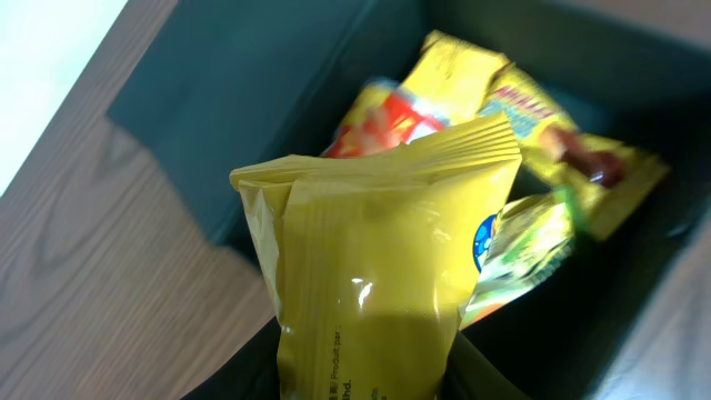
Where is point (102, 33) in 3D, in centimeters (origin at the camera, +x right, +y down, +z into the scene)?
(-27.1, -17.7, 37.8)

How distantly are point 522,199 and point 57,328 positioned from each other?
393mm

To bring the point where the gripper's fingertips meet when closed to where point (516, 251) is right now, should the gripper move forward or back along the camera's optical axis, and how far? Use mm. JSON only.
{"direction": "forward", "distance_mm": 98}

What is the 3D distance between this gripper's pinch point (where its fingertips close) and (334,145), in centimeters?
12.7

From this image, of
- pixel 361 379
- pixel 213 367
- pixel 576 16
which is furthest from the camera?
pixel 213 367

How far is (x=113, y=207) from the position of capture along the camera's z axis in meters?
0.325

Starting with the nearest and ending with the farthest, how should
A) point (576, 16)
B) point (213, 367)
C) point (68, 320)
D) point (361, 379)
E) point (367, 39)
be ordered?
point (361, 379) → point (576, 16) → point (367, 39) → point (213, 367) → point (68, 320)

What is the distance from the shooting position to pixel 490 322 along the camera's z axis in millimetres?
222

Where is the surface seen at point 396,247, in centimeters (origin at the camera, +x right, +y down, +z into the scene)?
(0.7, 0.9, 6.9)

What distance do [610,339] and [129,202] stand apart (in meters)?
0.359

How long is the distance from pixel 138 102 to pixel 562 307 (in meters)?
0.386

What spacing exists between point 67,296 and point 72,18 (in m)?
0.271

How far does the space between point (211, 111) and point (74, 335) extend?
0.758ft

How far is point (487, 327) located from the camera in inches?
8.73

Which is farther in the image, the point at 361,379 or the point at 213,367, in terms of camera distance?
the point at 213,367

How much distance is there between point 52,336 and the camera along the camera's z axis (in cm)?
31.6

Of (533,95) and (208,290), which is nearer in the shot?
(533,95)

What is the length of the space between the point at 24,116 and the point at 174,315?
276 mm

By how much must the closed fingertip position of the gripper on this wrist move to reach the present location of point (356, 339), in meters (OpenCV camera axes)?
(0.000, -0.008, -0.028)

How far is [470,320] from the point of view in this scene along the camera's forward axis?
19.0 centimetres

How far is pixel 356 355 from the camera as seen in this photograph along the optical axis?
6.7 cm

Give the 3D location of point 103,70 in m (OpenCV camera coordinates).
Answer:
(-0.259, -0.133, 0.363)

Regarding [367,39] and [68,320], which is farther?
[68,320]

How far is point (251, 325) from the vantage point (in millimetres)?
267

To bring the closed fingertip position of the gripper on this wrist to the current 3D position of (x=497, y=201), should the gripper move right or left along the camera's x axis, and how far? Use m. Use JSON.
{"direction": "right", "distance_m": 0.029}

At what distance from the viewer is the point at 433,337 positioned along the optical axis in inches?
2.71

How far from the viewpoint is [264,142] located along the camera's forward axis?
19.9 cm
